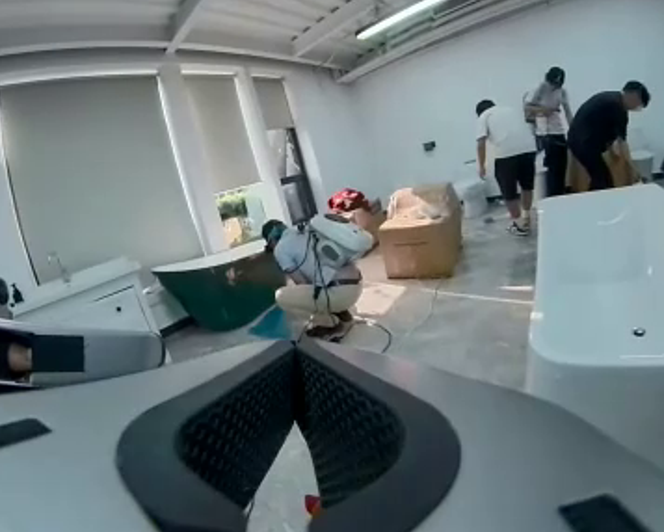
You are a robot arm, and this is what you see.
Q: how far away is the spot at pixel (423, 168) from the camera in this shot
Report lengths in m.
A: About 4.266 metres
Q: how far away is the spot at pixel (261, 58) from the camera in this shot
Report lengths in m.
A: About 2.940 metres
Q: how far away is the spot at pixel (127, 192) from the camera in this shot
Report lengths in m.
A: About 2.076 metres
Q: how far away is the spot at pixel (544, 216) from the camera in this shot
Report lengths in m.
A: About 1.299 metres
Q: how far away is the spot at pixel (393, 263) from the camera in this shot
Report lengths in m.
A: About 2.453 metres
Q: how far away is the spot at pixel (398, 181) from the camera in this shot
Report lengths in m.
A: About 4.606 metres
